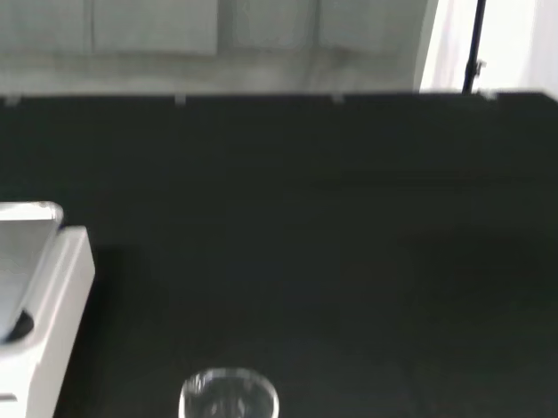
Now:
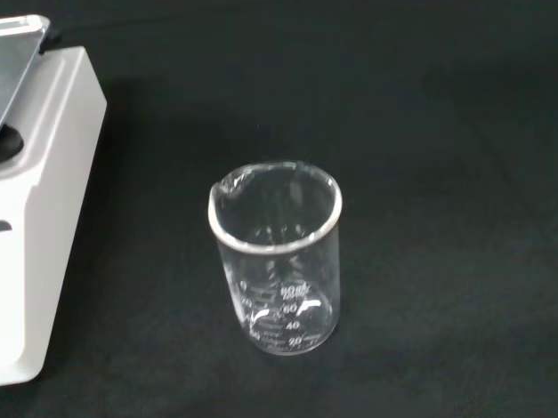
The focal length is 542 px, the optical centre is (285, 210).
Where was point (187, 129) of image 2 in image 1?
[160, 304]
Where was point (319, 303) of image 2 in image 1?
out of view
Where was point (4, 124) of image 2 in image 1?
[22, 312]
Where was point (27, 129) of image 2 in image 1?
[35, 307]
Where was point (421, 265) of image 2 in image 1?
out of view
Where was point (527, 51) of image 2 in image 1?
[436, 267]
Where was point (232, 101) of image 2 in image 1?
[200, 282]
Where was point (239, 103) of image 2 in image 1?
[206, 284]
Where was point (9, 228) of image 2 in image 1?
[14, 399]
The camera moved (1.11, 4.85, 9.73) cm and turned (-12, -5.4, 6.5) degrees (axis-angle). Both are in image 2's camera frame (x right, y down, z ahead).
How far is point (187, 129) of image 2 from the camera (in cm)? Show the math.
Same point in image 1: (160, 304)
Lens distortion: small
With the camera's turn undone = (160, 304) rotated by (12, 5.4, -6.5) degrees = (219, 199)
Parallax in y = 199 - 129 = 70 px
Pixels from centre = 199 - 210 = -11 px
Depth = (focal length · move down - pixels from centre · move ahead) / parallax = (542 · 4.85 - (-11) · 9.73) / 70 = (2628.7 - (-107.03)) / 70 = 2735.73 / 70 = 39.1 cm
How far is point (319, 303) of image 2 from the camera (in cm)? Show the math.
Same point in image 1: out of view, so can't triangulate
Depth ≈ 23.4 cm
